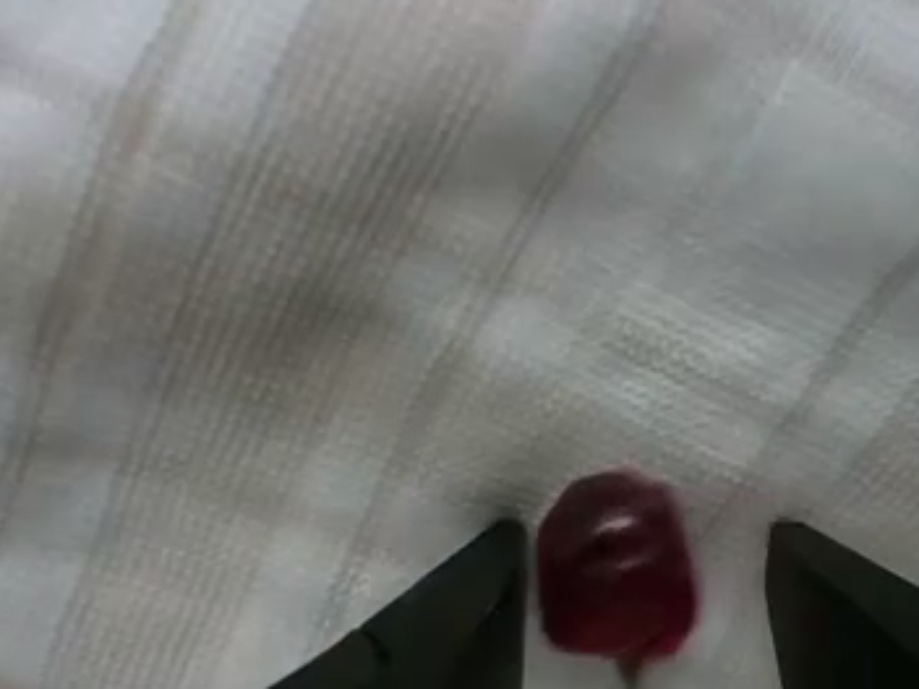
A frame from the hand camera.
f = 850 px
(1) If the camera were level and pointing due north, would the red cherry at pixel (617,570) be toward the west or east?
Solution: east
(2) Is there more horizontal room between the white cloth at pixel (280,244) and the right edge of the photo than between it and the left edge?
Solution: yes
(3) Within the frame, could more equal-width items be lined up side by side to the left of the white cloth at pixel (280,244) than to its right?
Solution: no
